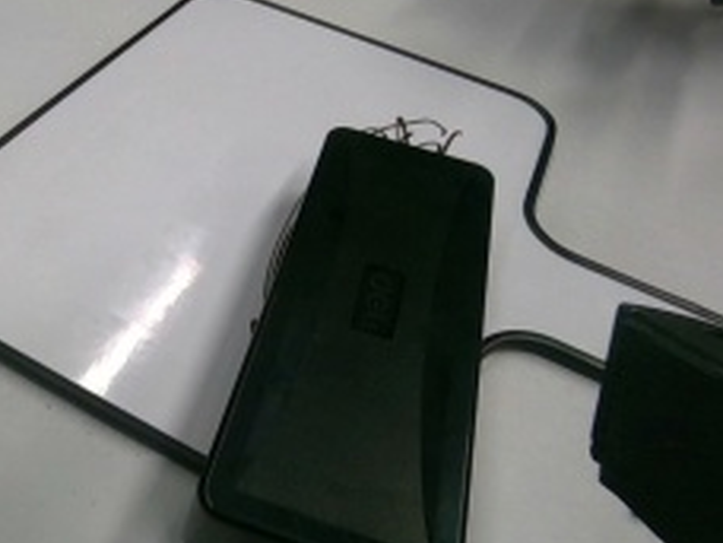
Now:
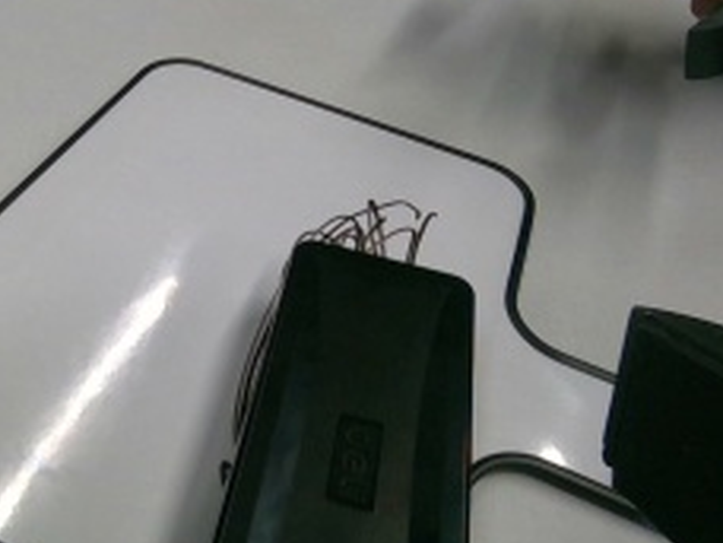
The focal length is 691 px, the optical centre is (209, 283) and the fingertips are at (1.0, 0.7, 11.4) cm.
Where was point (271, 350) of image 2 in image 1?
[301, 217]
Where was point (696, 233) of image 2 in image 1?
[712, 166]
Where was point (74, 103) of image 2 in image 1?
[119, 23]
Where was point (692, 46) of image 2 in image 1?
out of view
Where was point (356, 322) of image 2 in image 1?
[383, 193]
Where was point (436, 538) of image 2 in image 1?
[449, 361]
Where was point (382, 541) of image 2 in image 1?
[399, 363]
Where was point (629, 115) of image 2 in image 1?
[654, 62]
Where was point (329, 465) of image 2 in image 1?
[354, 303]
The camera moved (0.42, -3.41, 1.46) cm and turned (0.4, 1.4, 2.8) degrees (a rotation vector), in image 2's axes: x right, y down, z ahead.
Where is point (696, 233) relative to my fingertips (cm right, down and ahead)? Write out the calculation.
Match in image 1: (712, 166)
Lens distortion: small
Corrected for the turn = (712, 166) rotated by (-0.4, -1.4, -2.8) degrees = (680, 149)
Parallax in y = 149 − 233 = -84 px
Pixels from centre = 149 − 283 = -134 px
Depth = (focal length × move down − pixels from centre × move ahead) / parallax = (691 × (-3.41) − (-134) × 1.46) / (-84) = (-2356.31 − (-195.64)) / (-84) = -2160.67 / (-84) = 25.7 cm
Right of the camera ≈ 18.3 cm
Down from the camera ≈ -1.9 cm
From the fingertips = (right, down, depth) − fingertips = (18.3, -1.9, 25.7) − (1.0, 0.7, 11.4) = (17.3, -2.6, 14.3) cm
Is that point where the fingertips would close? no
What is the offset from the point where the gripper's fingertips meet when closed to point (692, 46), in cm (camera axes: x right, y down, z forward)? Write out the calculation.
Match in image 1: out of view, so can't triangulate
Estimated depth ≈ 21.3 cm
Right of the camera ≈ 15.1 cm
Down from the camera ≈ -7.4 cm
From the fingertips = (right, down, depth) − fingertips = (15.1, -7.4, 21.3) − (1.0, 0.7, 11.4) = (14.1, -8.1, 9.9) cm
Is that point where the fingertips would close? no
